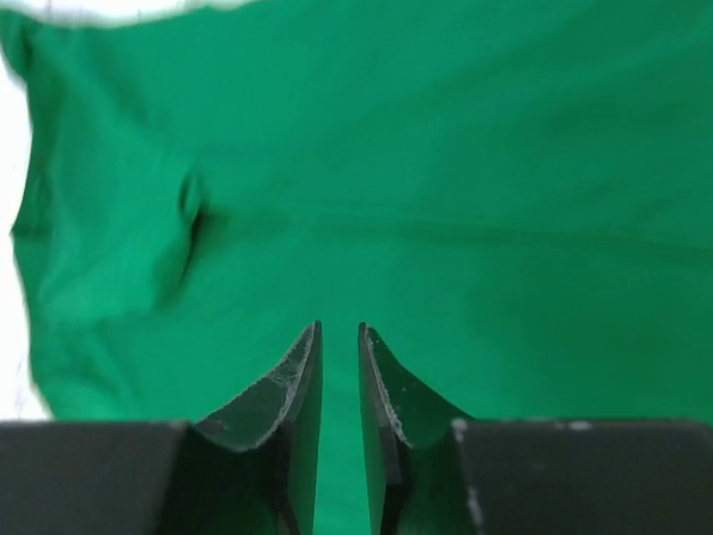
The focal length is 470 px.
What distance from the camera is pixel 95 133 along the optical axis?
0.33 meters

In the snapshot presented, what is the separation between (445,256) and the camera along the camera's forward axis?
204 mm

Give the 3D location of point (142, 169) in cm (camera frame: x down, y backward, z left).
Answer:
(-6.4, -30.1, 13.9)

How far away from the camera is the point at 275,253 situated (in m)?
0.25

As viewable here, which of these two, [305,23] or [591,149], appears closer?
[591,149]

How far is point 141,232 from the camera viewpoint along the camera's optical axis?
0.29 metres

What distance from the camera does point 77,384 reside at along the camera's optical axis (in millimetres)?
348

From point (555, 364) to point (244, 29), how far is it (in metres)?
0.23

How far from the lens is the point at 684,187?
6.38 inches

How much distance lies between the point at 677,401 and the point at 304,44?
0.23m

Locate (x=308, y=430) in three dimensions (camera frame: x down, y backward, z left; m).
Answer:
(0.031, -0.089, 0.009)

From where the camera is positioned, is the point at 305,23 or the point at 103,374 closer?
the point at 305,23

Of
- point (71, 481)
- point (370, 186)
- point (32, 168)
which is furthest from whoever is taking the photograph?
point (32, 168)

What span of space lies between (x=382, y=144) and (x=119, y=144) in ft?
0.66

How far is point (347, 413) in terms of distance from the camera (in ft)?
0.76

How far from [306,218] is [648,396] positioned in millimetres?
165

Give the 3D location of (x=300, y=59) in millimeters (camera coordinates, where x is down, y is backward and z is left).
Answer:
(-107, -239, 29)

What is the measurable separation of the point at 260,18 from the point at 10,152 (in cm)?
29.5

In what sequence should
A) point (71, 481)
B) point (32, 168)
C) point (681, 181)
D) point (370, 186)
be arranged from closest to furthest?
1. point (71, 481)
2. point (681, 181)
3. point (370, 186)
4. point (32, 168)

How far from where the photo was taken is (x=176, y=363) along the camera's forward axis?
293 mm

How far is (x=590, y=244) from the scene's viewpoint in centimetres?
17.6

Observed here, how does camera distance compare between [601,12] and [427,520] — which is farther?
[601,12]

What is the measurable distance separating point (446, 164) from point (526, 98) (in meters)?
0.04
